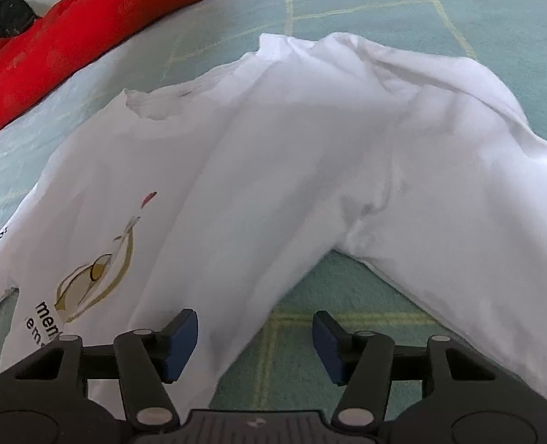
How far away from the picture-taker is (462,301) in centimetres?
14.7

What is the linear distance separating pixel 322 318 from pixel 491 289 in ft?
0.313

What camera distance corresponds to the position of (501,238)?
0.153 meters

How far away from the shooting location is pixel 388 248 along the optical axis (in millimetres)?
173

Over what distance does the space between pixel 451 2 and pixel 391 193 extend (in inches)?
9.60

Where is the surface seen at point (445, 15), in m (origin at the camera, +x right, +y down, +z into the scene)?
(0.163, -0.196, 0.247)

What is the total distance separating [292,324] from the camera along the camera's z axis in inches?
6.73

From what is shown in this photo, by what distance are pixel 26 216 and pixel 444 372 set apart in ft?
1.437

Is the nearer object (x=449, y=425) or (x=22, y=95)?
(x=449, y=425)

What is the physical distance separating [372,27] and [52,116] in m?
0.534

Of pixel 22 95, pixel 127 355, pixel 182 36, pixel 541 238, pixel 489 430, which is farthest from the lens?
pixel 22 95

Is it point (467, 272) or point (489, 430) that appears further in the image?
point (467, 272)

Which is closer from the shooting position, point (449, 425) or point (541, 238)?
point (449, 425)

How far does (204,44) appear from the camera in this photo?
0.363 metres

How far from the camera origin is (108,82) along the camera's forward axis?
1.437ft

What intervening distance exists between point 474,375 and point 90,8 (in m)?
0.715

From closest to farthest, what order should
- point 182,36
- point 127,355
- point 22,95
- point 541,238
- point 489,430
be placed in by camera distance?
point 489,430, point 127,355, point 541,238, point 182,36, point 22,95

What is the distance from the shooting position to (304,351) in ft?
0.533

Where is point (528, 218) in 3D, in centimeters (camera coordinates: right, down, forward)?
(14.0, -0.4, 14.8)

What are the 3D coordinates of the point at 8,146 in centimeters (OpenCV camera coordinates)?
(-56.6, -17.4, 55.8)

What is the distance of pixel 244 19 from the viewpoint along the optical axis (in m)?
0.356

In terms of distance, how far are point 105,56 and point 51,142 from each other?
202mm

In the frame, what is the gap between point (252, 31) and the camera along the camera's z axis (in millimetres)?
334
